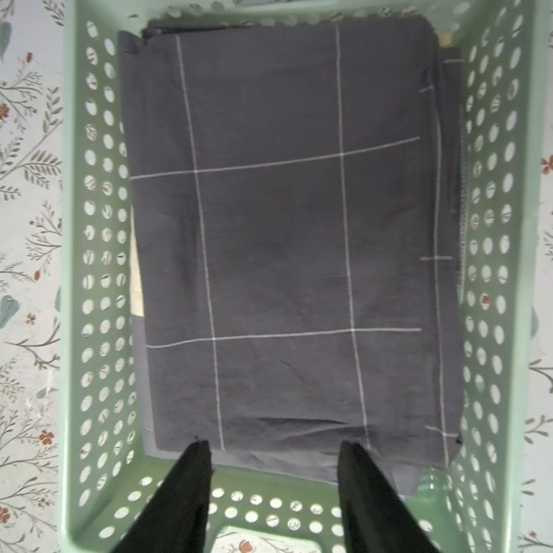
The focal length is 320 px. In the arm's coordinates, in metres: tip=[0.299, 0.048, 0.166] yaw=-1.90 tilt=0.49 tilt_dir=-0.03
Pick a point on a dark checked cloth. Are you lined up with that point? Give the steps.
Dark checked cloth: at (280, 246)
Going straight down, the gripper lands at: (307, 368)
Offset right in the picture ≈ -0.016 m
Offset up in the picture ≈ 0.069 m
Picture right, in the arm's axes = (cos(yaw), sin(yaw)) = (cos(-1.90), sin(-1.90)) = (-0.323, -0.946)
Picture up, in the arm's axes = (-sin(yaw), cos(yaw)) = (0.946, -0.323)
Move = offset right × picture right + offset up × picture up = -0.016 × (-0.323, -0.946) + 0.069 × (0.946, -0.323) = (0.070, -0.007) m
Goal = tip + move = (0.299, 0.048) + (0.070, -0.007) = (0.369, 0.041) m
Distance to move = √(0.070² + (-0.007)²) = 0.070 m
Lined up (within 0.02 m)? 0.070 ≥ 0.02, so no
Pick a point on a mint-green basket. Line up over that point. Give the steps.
Mint-green basket: at (73, 294)
Going straight down, the gripper lands at: (307, 368)
Offset right in the picture ≈ -0.138 m
Offset up in the picture ≈ 0.042 m
Picture right, in the arm's axes = (cos(yaw), sin(yaw)) = (cos(-1.90), sin(-1.90)) = (-0.323, -0.946)
Picture up, in the arm's axes = (-sin(yaw), cos(yaw)) = (0.946, -0.323)
Move = offset right × picture right + offset up × picture up = -0.138 × (-0.323, -0.946) + 0.042 × (0.946, -0.323) = (0.084, 0.117) m
Goal = tip + move = (0.299, 0.048) + (0.084, 0.117) = (0.383, 0.165) m
Distance to move = √(0.084² + 0.117²) = 0.144 m
Lined up before the move (within 0.02 m)? 0.144 ≥ 0.02, so no
